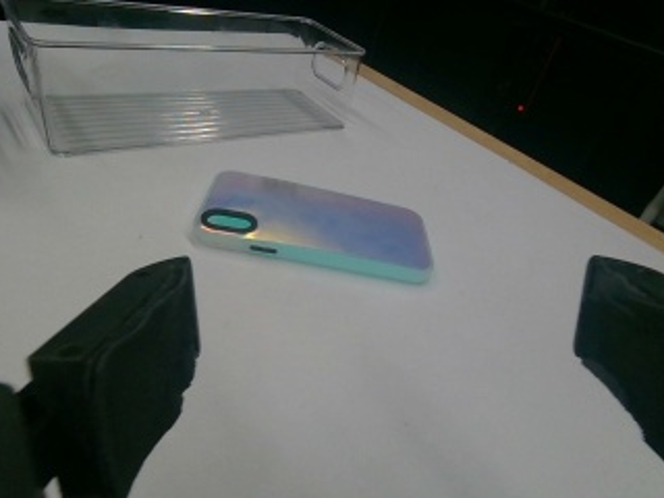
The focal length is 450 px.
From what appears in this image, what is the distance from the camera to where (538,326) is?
0.266 metres

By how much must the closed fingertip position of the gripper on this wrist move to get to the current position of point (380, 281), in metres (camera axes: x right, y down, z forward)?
(0.017, 0.011, 0.157)

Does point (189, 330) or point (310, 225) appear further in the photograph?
point (310, 225)

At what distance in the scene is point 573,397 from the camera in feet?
0.748

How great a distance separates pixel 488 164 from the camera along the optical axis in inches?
17.56

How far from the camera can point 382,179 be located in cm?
37.2

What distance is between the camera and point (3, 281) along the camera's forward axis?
21.3 centimetres

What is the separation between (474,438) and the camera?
0.647ft

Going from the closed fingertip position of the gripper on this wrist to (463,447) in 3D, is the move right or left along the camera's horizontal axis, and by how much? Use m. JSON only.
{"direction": "right", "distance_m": 0.045}

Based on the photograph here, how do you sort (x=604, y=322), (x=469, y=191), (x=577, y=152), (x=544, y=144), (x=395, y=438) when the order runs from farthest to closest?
(x=544, y=144), (x=577, y=152), (x=469, y=191), (x=395, y=438), (x=604, y=322)

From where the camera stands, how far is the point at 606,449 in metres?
0.207

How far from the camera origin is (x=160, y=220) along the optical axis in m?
0.271

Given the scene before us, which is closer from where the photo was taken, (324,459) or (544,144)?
(324,459)

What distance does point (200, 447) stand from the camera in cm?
17.1

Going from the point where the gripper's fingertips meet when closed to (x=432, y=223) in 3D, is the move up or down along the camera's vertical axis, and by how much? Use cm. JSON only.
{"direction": "up", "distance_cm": 2.8}

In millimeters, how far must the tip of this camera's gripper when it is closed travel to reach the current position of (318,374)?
109

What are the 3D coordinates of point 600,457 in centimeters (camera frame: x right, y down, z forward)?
(12.4, 9.6, 20.2)

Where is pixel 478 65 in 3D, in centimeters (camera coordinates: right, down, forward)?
(48.8, -61.2, 148.2)

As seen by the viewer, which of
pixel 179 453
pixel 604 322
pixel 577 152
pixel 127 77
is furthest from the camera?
pixel 577 152

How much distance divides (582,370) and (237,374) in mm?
186

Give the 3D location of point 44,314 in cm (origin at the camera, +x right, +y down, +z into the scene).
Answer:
(-12.8, 2.9, 20.4)

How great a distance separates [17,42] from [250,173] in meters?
0.166

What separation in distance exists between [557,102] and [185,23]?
1663 mm

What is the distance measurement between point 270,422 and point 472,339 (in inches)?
4.77

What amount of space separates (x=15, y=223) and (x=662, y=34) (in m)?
1.611

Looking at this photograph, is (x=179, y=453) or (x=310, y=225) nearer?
(x=179, y=453)

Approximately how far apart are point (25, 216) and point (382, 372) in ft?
0.690
